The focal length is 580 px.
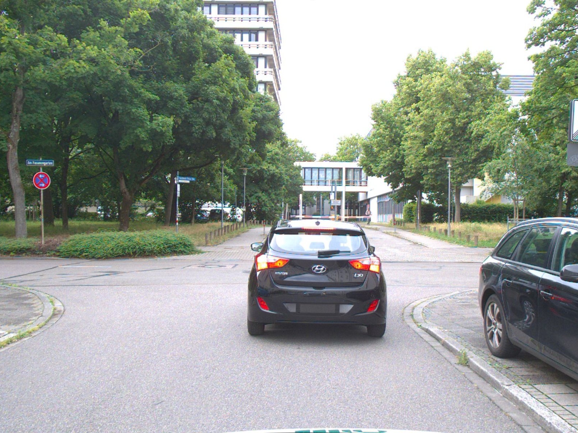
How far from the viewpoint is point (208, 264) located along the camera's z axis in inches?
731

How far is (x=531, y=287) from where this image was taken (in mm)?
5471

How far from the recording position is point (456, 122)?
39081 millimetres

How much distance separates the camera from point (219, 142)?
3113cm

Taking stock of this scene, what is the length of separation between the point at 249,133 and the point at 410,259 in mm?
12636

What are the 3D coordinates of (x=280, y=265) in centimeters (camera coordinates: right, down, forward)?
(-10, 57, 708)

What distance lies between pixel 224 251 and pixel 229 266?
20.3 feet

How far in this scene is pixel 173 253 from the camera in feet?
73.6

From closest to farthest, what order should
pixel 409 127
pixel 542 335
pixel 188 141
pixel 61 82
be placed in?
1. pixel 542 335
2. pixel 61 82
3. pixel 188 141
4. pixel 409 127

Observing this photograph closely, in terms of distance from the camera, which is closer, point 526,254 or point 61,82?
point 526,254

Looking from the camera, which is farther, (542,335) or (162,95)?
(162,95)

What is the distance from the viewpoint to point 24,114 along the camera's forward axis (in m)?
22.9

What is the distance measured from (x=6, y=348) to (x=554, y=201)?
48097 mm

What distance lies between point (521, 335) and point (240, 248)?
20.5 metres

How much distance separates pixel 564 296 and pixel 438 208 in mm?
48442

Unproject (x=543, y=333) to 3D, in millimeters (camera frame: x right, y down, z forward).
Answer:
(2249, 987, 5080)

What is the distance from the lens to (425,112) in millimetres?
40897

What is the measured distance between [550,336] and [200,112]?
2279 cm

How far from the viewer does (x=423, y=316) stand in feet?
30.4

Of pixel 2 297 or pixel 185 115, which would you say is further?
pixel 185 115

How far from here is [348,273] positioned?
691 cm

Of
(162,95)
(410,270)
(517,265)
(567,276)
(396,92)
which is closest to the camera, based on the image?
(567,276)

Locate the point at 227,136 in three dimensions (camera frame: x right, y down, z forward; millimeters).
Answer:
(-2868, -3533, 27194)
